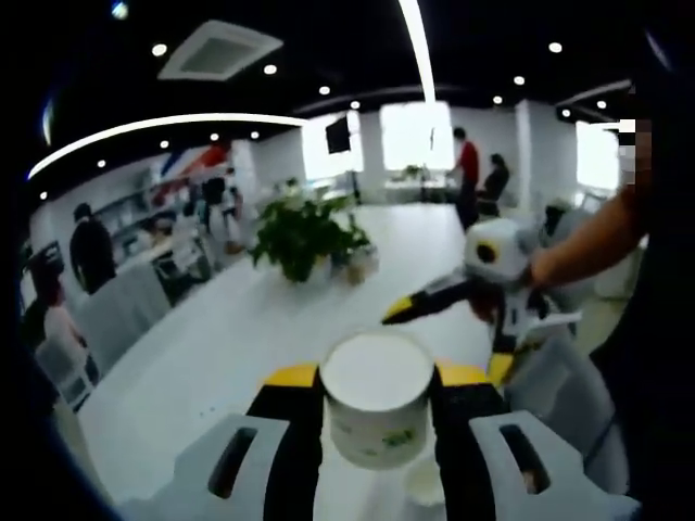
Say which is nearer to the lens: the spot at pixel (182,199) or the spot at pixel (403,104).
The nearer one is the spot at pixel (182,199).
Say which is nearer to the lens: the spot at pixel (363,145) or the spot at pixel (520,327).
The nearer one is the spot at pixel (520,327).
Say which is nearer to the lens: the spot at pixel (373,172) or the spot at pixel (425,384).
The nearer one is the spot at pixel (425,384).
